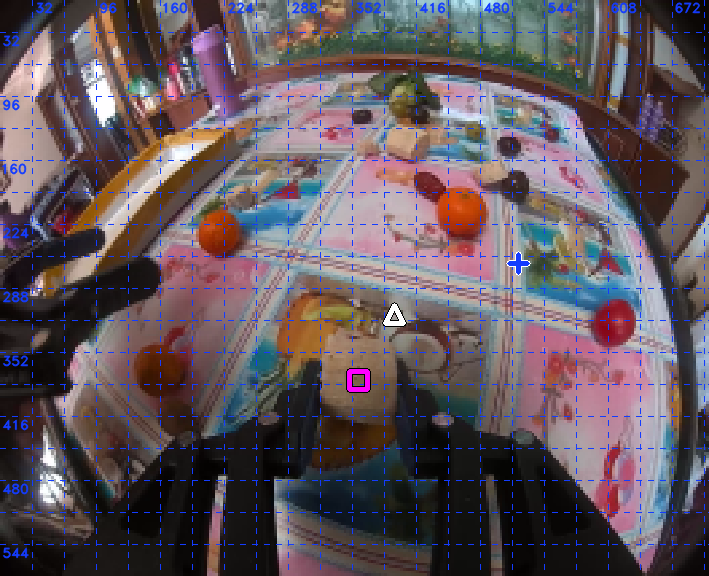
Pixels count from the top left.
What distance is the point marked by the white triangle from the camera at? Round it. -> 6 inches
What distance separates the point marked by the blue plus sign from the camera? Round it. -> 6 inches
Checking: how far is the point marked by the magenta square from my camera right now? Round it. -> 4 inches
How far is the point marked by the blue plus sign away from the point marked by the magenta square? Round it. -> 5 inches
